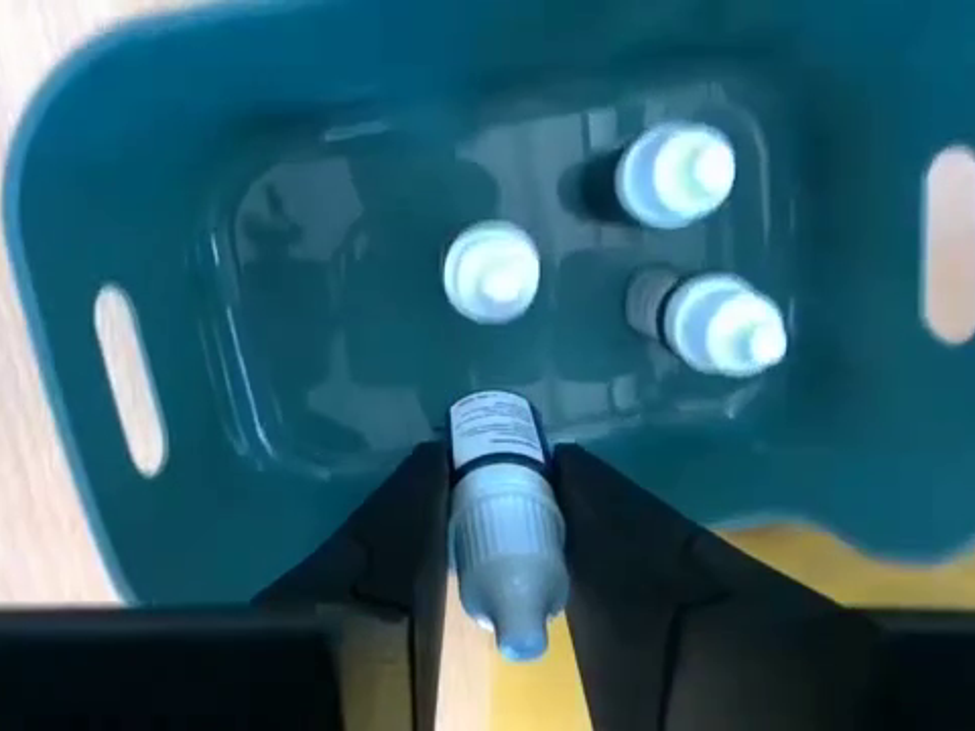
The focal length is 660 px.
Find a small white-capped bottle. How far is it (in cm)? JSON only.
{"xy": [703, 313], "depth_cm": 12.0}
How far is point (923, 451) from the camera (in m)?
0.122
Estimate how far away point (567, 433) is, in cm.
16.3
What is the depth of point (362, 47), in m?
0.105
